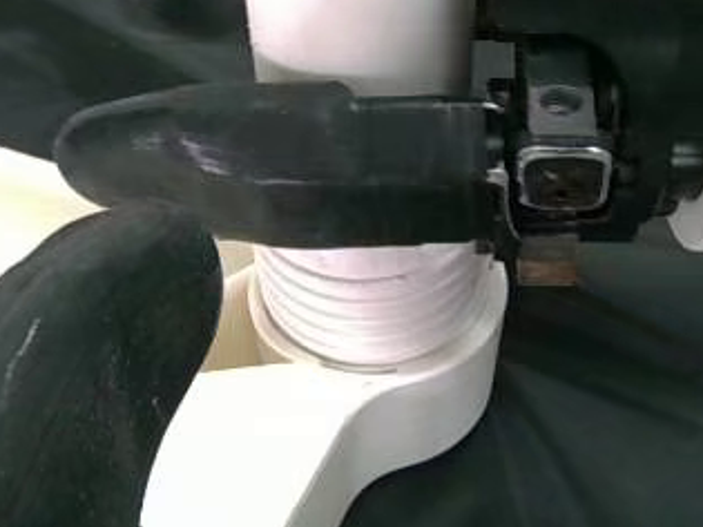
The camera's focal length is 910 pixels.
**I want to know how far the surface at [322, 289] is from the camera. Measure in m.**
Maybe 0.186 meters.

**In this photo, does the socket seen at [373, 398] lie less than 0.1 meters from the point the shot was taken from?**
no

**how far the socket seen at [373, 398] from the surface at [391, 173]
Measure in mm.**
89 millimeters

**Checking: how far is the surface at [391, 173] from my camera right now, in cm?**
Close to 12.9 centimeters.

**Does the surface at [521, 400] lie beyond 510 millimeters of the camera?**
no

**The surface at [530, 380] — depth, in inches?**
Estimated at 10.0 inches.

